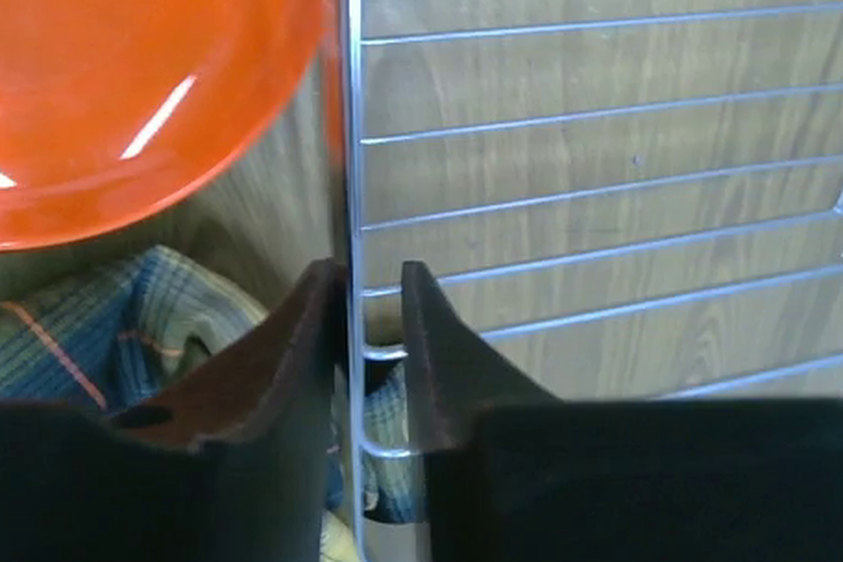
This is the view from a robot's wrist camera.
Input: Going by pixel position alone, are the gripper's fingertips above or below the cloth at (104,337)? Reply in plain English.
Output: In the photo, the gripper's fingertips are above the cloth at (104,337).
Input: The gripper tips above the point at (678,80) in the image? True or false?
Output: False.
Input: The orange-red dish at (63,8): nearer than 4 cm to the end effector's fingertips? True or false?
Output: false
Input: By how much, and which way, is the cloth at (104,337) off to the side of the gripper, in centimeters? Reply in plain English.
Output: Roughly 7.0 cm left for the cloth at (104,337).
